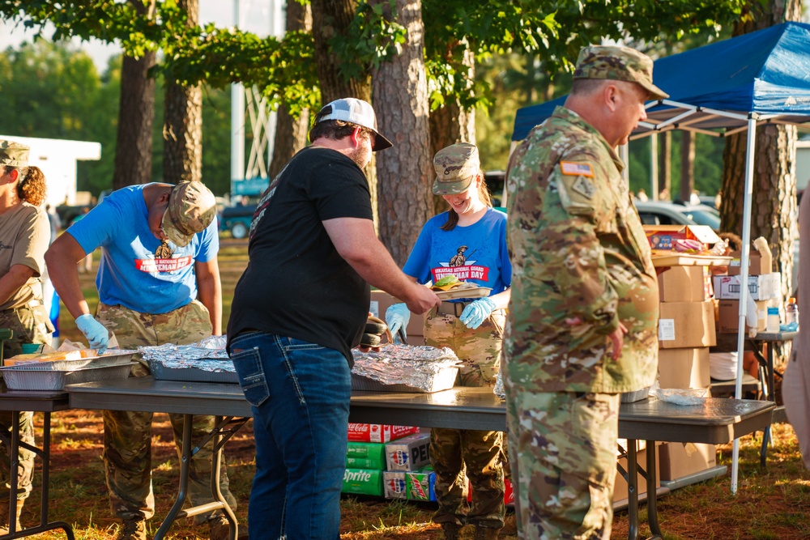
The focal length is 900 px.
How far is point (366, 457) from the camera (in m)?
5.188
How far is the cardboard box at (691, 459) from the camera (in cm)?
525.0
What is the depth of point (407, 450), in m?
5.086
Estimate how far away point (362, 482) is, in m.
5.160
